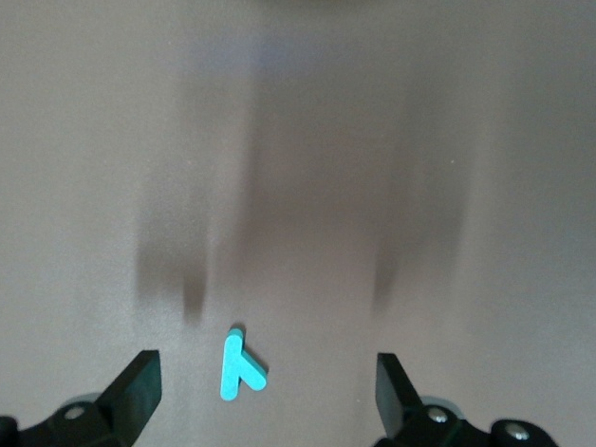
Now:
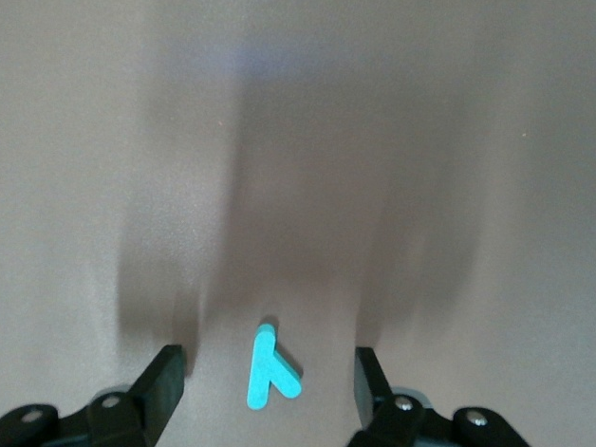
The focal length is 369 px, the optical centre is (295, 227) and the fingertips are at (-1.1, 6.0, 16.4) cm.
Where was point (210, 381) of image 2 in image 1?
[189, 377]
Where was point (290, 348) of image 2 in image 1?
[257, 348]
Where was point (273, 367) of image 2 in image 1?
[242, 365]
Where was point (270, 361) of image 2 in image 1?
[238, 359]
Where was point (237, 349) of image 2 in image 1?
[212, 350]
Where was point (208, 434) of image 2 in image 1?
[190, 422]
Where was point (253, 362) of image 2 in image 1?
[224, 360]
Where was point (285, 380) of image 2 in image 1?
[252, 375]
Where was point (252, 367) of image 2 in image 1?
[224, 365]
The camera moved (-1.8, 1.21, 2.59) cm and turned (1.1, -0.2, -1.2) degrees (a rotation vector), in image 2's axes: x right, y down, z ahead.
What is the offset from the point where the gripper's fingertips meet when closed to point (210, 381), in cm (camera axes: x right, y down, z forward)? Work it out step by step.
Match in image 1: (189, 377)
Lens distortion: small
Corrected for the turn = (189, 377) rotated by (-1.1, 0.2, 1.2) degrees = (186, 383)
Disparity in x = 186 − 210 = -24 px
Pixels from centre = 186 − 295 = -109 px
Depth = (focal length × move right − pixels from centre × move ahead) / disparity = (369 × (-1.8) − (-109) × 2.59) / (-24) = (-664.2 − (-282.31)) / (-24) = -381.89 / (-24) = 15.9 cm
Right of the camera = (x − centre x) × depth / focal length = (210 − 295) × 15.9 / 369 = -3.7 cm
Down from the camera = (y − centre y) × depth / focal length = (381 − 227) × 15.9 / 369 = 6.6 cm
From the fingertips = (right, down, depth) − fingertips = (-3.7, 6.6, 15.9) − (-1.1, 6.0, 16.4) = (-2.6, 0.6, -0.5) cm
Between the fingers? maybe
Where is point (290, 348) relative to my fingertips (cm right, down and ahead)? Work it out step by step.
Match in image 1: (257, 348)
Lens distortion: small
Corrected for the turn = (257, 348) rotated by (-1.1, 0.2, 1.2) degrees = (255, 355)
Disparity in x = 255 − 290 = -35 px
Pixels from centre = 255 − 295 = -40 px
Depth = (focal length × move right − pixels from centre × move ahead) / disparity = (369 × (-1.8) − (-40) × 2.59) / (-35) = (-664.2 − (-103.6)) / (-35) = -560.6 / (-35) = 16.0 cm
Right of the camera = (x − centre x) × depth / focal length = (290 − 295) × 16.0 / 369 = -0.2 cm
Down from the camera = (y − centre y) × depth / focal length = (348 − 227) × 16.0 / 369 = 5.2 cm
From the fingertips = (right, down, depth) − fingertips = (-0.2, 5.2, 16.0) − (-1.1, 6.0, 16.4) = (0.9, -0.8, -0.4) cm
Between the fingers? yes
